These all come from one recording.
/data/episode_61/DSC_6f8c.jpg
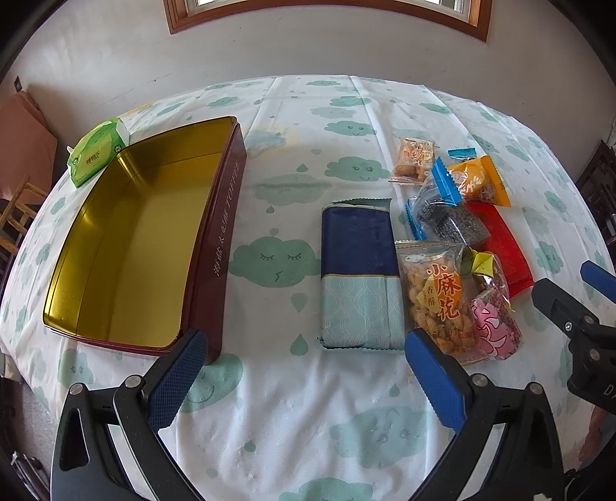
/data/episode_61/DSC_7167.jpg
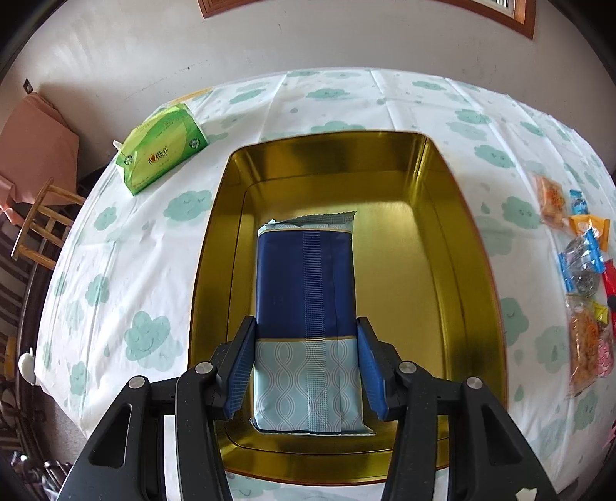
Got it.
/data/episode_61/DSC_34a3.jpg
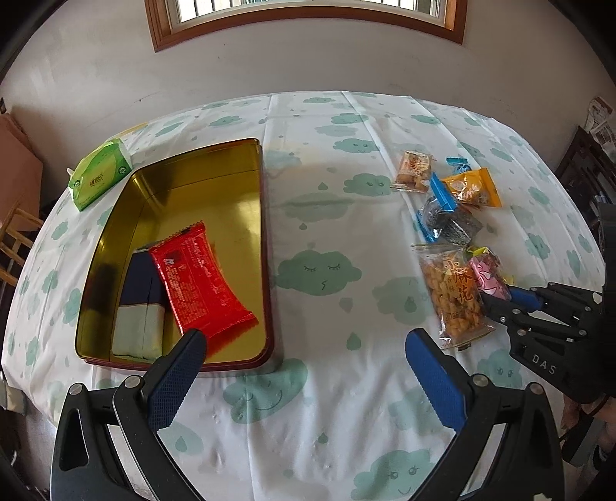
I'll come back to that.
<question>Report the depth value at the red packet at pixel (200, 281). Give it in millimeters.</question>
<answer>179</answer>
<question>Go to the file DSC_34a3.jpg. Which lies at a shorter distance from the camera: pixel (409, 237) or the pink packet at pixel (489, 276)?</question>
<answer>pink packet at pixel (489, 276)</answer>
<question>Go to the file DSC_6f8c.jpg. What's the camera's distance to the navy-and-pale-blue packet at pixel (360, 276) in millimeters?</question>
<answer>154</answer>
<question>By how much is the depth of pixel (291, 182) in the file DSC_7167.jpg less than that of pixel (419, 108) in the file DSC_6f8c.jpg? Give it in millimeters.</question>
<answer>101</answer>
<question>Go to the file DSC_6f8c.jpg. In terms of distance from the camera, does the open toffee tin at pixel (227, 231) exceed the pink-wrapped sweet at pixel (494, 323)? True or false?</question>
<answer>true</answer>
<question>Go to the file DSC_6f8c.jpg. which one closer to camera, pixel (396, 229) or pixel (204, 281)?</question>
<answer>pixel (204, 281)</answer>
